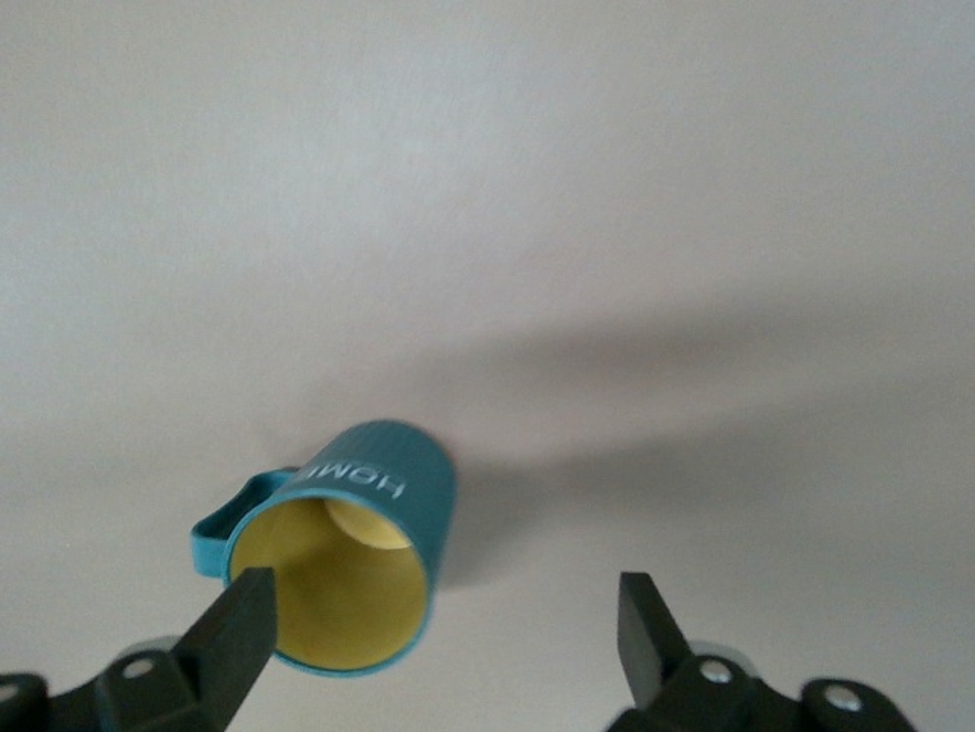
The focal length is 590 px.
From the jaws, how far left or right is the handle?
4.6 inches left
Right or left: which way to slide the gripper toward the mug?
left
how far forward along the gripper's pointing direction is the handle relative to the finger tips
3.9 inches
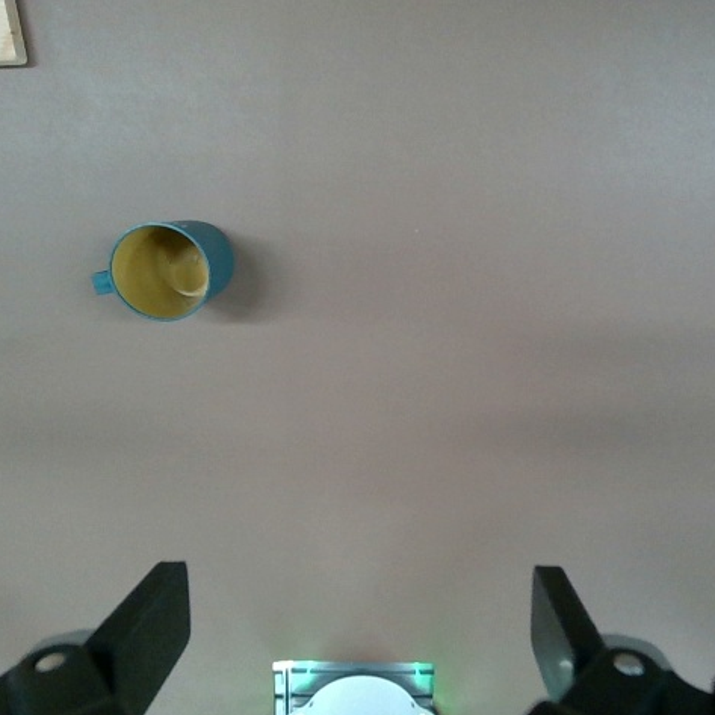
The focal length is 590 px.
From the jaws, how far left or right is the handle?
9.6 inches left
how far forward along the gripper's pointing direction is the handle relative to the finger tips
13.7 inches
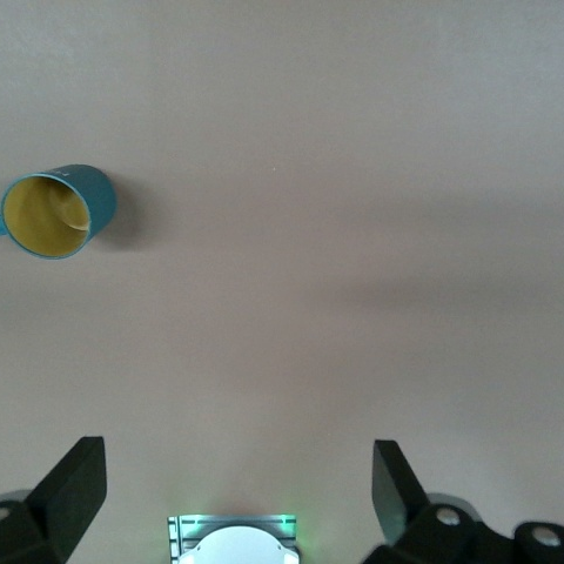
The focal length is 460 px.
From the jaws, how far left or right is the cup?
9.3 inches left
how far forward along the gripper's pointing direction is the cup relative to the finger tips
14.3 inches
